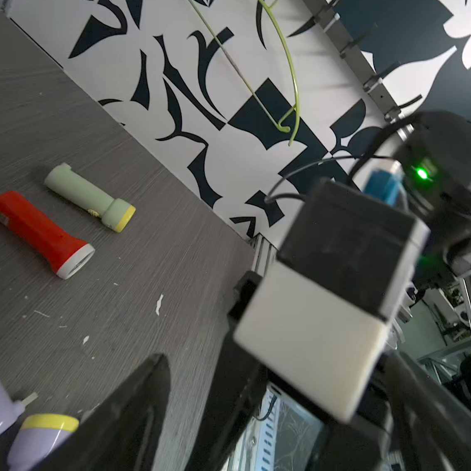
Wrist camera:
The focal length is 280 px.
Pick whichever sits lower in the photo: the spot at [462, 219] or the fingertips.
the fingertips
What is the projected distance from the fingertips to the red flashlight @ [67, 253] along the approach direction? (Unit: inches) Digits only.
8.9
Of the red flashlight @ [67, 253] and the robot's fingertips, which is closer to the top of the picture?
the red flashlight @ [67, 253]
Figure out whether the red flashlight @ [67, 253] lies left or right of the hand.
left
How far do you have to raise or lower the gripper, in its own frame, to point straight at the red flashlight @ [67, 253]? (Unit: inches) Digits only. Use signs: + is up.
-4.5
